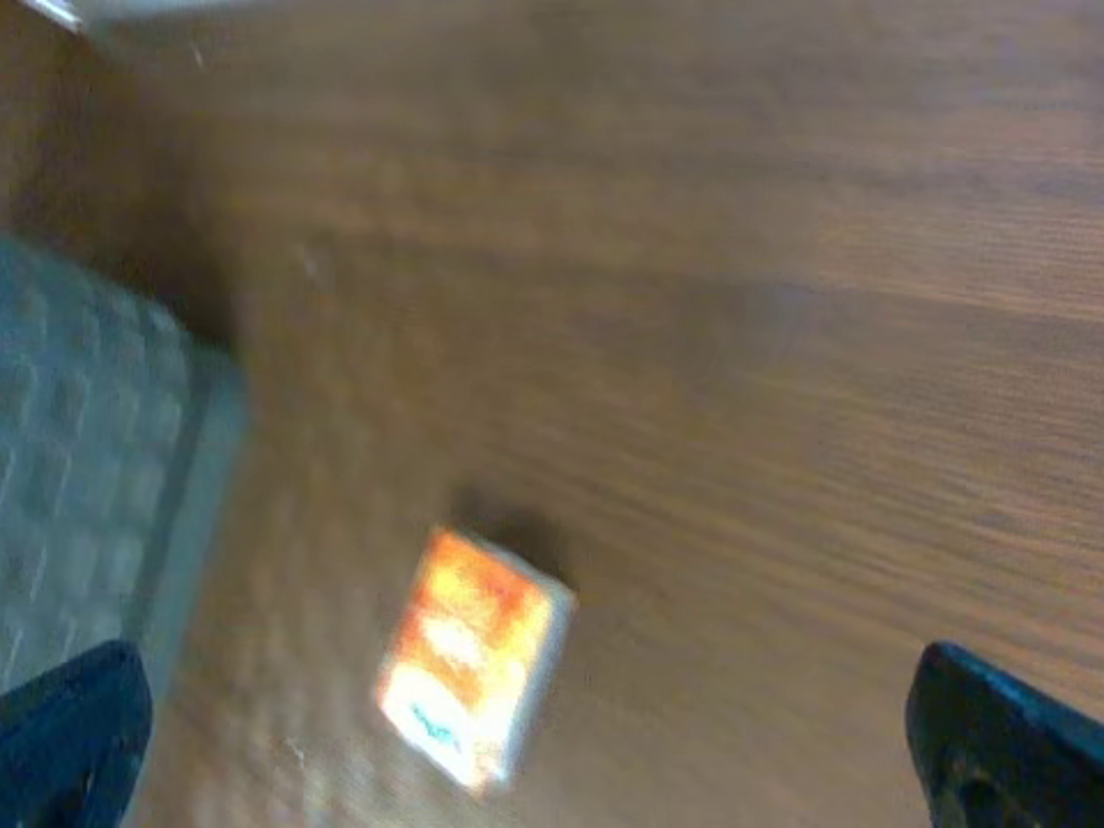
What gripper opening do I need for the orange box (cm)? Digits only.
5.8
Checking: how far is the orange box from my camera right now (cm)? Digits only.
26.2
